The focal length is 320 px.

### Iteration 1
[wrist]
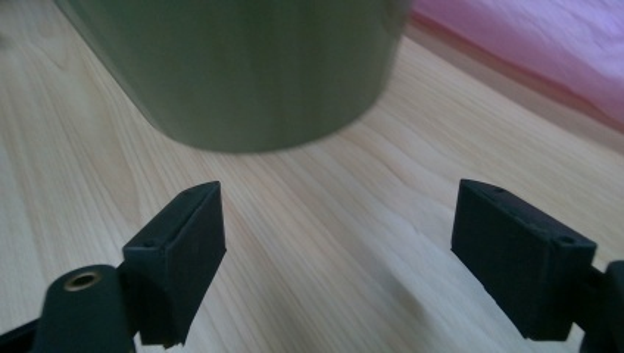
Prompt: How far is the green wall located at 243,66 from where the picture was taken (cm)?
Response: around 12 centimeters

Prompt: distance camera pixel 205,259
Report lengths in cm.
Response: around 8 centimeters


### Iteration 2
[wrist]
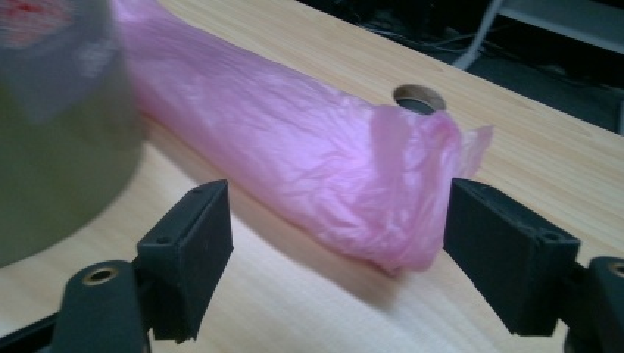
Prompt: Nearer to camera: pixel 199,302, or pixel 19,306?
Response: pixel 199,302


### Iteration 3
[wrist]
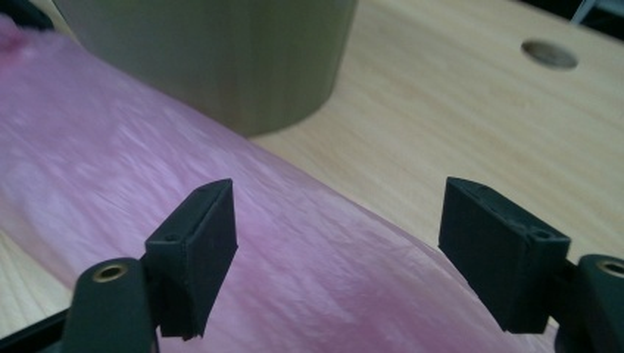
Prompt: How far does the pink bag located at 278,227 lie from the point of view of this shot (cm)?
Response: around 15 centimeters

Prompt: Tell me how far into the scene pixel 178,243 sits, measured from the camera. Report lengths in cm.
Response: around 6 centimeters

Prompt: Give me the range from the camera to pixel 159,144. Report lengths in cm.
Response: around 18 centimeters


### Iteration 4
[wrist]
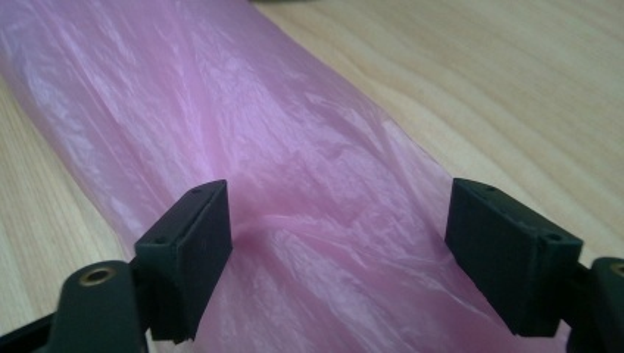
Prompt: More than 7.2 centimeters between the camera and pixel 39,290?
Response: yes


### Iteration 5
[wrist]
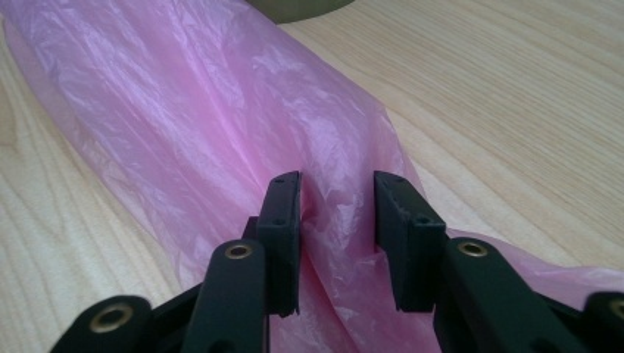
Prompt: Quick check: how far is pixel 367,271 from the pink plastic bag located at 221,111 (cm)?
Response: around 8 centimeters

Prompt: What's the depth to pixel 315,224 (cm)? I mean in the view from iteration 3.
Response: around 16 centimeters

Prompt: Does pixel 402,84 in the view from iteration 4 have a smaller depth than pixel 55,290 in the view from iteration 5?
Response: no

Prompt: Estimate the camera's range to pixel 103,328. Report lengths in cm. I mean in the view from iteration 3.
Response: around 5 centimeters

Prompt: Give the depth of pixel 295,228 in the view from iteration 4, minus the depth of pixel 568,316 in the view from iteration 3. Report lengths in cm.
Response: 5 centimeters

